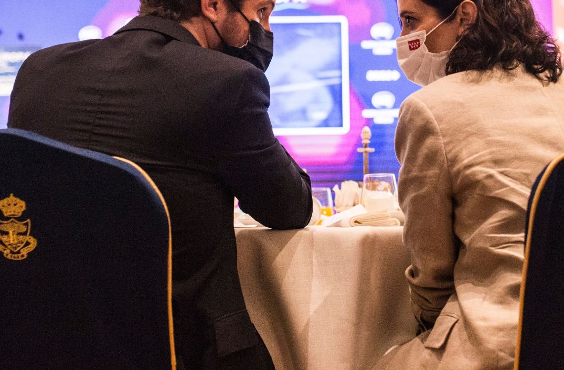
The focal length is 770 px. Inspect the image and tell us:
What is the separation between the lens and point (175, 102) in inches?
46.0

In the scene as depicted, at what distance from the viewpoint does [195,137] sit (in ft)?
3.84

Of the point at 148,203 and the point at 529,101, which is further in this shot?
the point at 529,101

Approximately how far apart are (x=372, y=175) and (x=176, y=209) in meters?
0.64

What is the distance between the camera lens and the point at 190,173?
1192 millimetres

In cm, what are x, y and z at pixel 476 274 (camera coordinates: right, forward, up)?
(29, 115, -14)

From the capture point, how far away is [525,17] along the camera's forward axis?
1355 mm

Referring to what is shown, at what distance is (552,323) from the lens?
0.95 metres

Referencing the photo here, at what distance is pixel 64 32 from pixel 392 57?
2.00 meters

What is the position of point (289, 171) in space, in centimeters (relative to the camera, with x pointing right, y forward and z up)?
(1, 130, 2)

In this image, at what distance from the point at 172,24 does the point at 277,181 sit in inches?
13.5

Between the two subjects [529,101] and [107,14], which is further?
[107,14]

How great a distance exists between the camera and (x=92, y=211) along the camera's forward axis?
1.00 meters

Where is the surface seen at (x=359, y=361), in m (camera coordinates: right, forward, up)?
(0.14, 1.37, -0.31)

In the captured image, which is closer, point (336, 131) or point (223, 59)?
point (223, 59)

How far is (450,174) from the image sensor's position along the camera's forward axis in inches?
45.8

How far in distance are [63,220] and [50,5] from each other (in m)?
4.06

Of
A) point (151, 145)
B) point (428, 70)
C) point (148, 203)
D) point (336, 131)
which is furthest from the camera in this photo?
point (336, 131)

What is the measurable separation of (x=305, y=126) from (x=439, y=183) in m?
3.51

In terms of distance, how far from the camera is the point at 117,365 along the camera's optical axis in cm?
104

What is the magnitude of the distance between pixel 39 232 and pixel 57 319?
120mm

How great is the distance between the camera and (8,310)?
3.42 ft

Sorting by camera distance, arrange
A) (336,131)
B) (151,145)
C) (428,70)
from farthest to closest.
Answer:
(336,131), (428,70), (151,145)
